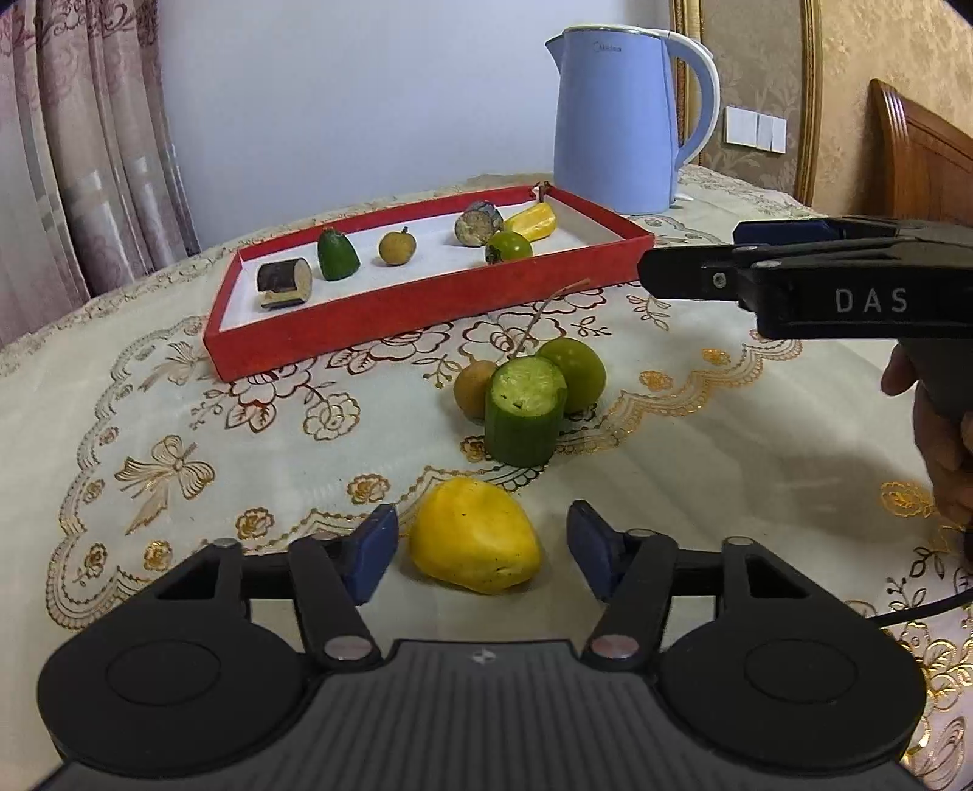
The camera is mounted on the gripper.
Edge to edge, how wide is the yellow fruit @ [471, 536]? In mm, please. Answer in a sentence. Side to side, the width of the yellow fruit @ [471, 536] is about 43 mm.
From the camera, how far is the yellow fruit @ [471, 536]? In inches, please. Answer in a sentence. The yellow fruit @ [471, 536] sits 5.4 in from the camera.
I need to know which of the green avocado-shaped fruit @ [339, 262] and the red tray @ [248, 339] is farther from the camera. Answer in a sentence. As for the green avocado-shaped fruit @ [339, 262] and the red tray @ [248, 339], the farther away is the green avocado-shaped fruit.
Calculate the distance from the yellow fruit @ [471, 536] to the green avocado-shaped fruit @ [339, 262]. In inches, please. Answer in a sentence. The distance of the yellow fruit @ [471, 536] from the green avocado-shaped fruit @ [339, 262] is about 11.0 in.
